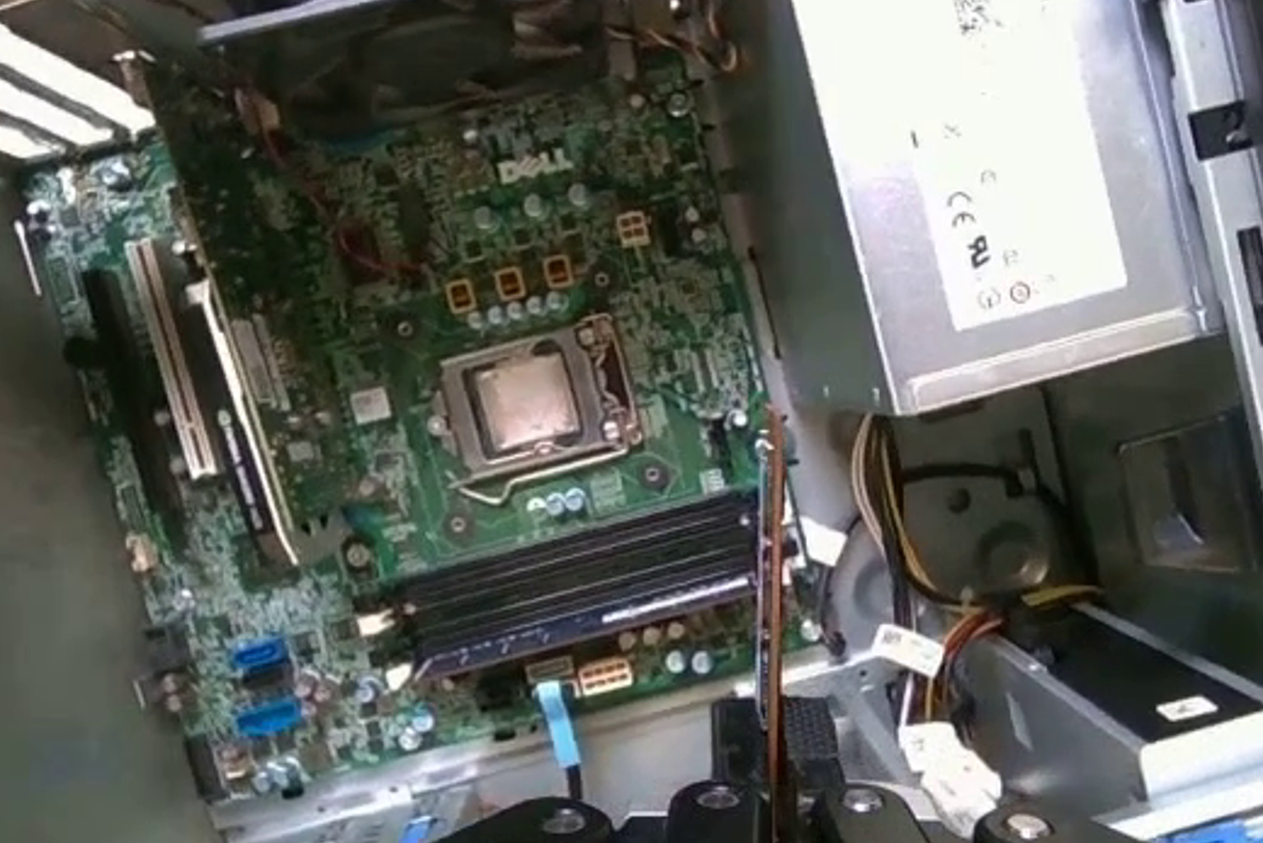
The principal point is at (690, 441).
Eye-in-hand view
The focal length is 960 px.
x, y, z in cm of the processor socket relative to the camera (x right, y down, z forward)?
(-5.6, -1.3, 35.4)
